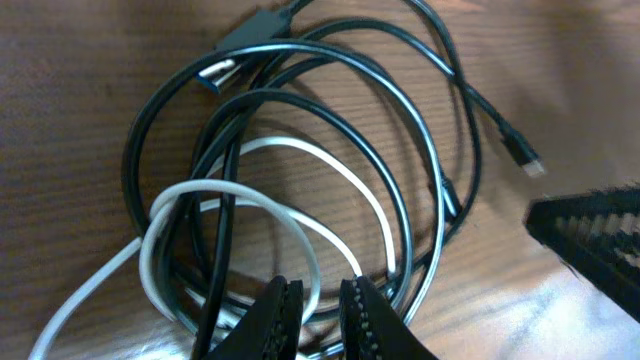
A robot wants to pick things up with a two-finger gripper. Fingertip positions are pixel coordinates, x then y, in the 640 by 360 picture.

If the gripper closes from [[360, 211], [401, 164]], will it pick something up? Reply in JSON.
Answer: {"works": true}

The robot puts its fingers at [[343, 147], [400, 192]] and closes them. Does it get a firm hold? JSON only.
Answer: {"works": false, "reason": "finger_hits_object"}

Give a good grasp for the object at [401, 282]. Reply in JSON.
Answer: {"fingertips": [[353, 192], [392, 154]]}

